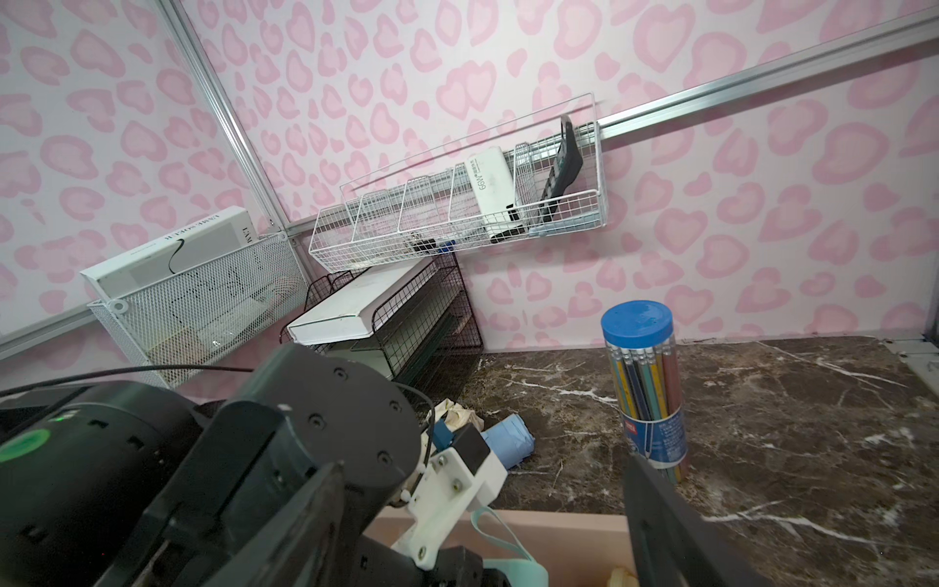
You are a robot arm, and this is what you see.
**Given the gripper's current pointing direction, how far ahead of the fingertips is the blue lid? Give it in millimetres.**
231

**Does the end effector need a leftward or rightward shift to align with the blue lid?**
right

